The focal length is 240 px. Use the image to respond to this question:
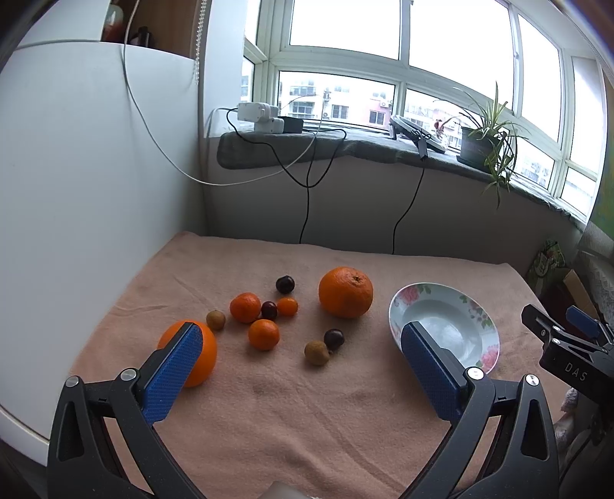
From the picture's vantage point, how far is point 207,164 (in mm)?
525

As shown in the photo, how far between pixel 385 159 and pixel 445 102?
104.3 cm

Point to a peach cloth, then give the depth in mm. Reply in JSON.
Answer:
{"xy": [307, 422], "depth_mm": 190}

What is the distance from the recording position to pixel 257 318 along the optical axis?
1.001 ft

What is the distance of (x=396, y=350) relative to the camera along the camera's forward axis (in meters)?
0.269

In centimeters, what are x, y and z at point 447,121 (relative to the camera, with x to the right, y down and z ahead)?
(81.9, -75.8, 99.0)

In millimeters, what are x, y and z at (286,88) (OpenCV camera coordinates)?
(-85, -914, 1056)

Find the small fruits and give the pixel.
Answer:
(265,319)

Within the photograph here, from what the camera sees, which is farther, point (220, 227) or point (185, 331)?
point (220, 227)

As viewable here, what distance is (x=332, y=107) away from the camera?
1117mm

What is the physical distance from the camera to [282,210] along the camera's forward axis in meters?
0.567

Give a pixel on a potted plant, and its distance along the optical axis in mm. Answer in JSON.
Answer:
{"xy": [487, 142], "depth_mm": 432}

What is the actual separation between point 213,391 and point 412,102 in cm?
147.4

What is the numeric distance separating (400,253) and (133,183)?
0.626 meters

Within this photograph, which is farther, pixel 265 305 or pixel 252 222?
pixel 252 222

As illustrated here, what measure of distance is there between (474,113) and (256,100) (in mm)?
1281

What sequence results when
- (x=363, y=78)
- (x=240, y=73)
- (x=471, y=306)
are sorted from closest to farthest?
(x=471, y=306)
(x=240, y=73)
(x=363, y=78)

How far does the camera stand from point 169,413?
174mm

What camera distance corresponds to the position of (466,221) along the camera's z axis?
54.2cm

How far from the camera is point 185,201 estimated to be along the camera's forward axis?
1.599 feet
